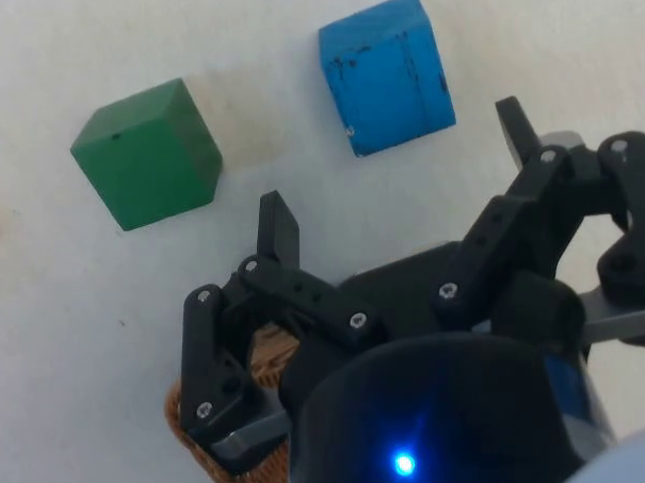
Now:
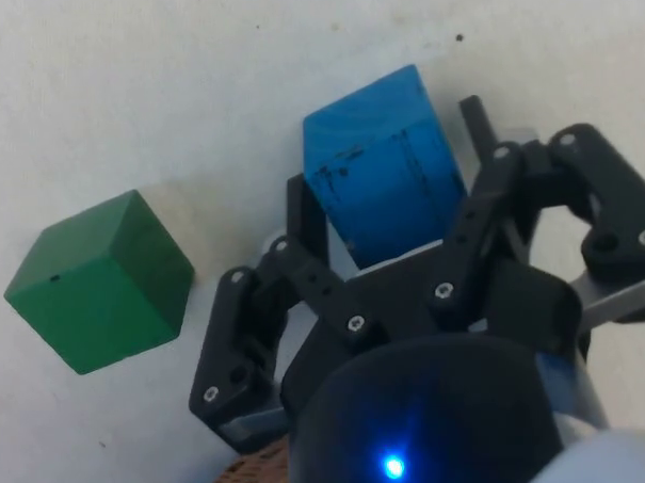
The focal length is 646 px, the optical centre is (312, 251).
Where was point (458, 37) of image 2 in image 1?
out of view
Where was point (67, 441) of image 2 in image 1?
[91, 318]
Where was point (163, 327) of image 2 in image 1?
[202, 189]
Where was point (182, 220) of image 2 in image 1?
[217, 110]
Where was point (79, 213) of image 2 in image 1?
[130, 96]
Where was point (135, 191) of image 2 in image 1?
[181, 79]
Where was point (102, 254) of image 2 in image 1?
[159, 117]
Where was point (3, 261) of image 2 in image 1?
[58, 137]
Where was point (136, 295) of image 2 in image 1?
[182, 158]
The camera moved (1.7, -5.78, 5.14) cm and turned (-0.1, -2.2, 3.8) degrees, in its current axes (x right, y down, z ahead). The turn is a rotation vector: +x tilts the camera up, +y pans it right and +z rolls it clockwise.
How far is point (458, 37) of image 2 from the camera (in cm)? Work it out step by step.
Same point in image 1: out of view, so can't triangulate
Depth by eye ≈ 25.0 cm
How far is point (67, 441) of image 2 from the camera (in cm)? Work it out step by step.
Same point in image 1: (91, 318)
Lens distortion: small
With the camera's turn undone = (91, 318) rotated by (0.1, 2.2, -3.8) degrees = (123, 330)
Disparity in y = 330 − 441 = -111 px
Pixels from centre = 330 − 251 = 79 px
Depth = (focal length × move down − pixels from centre × move ahead) / disparity = (646 × (-5.78) − 79 × 5.14) / (-111) = (-3733.88 − 406.06) / (-111) = -4139.94 / (-111) = 37.3 cm
